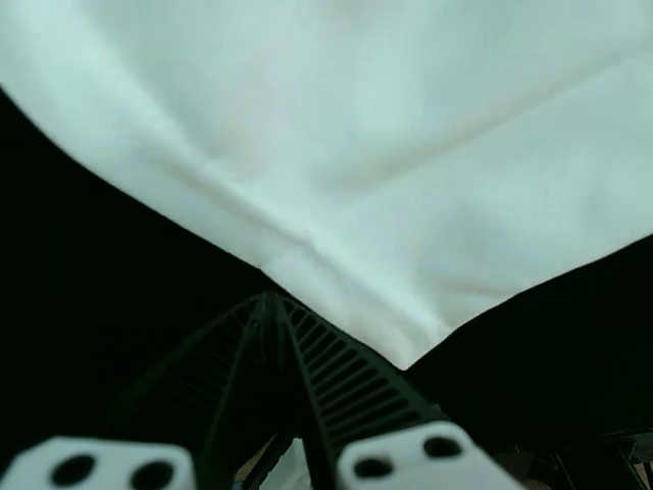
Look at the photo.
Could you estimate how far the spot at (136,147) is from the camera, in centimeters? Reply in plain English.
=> Close to 13.9cm.
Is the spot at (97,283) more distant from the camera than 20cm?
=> No
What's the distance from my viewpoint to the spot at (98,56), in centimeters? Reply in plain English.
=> 12.9cm.
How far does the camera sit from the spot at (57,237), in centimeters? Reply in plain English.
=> Close to 14.0cm.
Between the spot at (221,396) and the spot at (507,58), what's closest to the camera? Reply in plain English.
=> the spot at (221,396)
